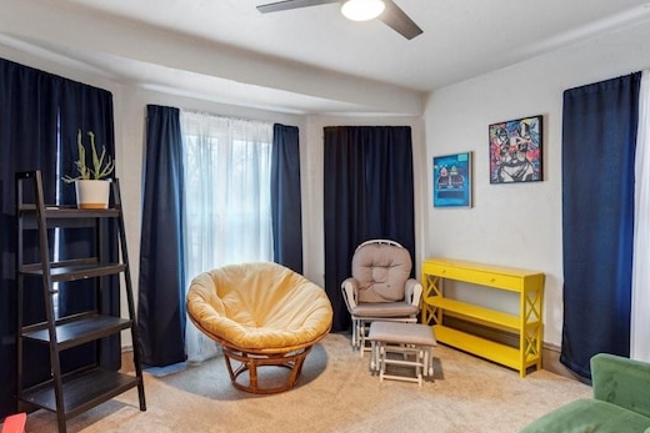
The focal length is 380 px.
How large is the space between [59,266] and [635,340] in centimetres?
387

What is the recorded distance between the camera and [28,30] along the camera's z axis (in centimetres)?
204

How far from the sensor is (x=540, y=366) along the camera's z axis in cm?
326

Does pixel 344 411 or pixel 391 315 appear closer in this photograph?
pixel 344 411

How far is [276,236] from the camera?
12.7ft

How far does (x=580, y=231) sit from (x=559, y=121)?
0.88 m

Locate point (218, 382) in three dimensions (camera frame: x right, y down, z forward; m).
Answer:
(-0.82, 1.27, 2.88)

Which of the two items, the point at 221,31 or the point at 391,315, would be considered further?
the point at 391,315

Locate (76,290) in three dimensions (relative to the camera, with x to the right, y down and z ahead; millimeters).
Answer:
(-1746, 516, 2556)

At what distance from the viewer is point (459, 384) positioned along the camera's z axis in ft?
9.64

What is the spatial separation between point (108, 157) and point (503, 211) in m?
3.37

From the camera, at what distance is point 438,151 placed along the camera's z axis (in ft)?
13.5

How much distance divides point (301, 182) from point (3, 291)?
2.70 metres

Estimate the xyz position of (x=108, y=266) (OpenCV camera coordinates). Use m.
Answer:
(-1.39, 0.32, 2.34)

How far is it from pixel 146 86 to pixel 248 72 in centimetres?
85

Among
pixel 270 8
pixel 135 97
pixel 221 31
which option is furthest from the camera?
pixel 135 97

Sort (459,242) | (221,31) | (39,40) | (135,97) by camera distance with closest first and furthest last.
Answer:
(39,40) < (221,31) < (135,97) < (459,242)

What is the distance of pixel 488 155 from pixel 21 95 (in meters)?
3.71

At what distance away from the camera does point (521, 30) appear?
274 cm

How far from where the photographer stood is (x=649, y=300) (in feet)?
8.90

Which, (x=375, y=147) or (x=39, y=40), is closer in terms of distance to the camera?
(x=39, y=40)

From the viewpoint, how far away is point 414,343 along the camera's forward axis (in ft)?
9.55

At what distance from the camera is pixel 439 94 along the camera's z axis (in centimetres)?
408
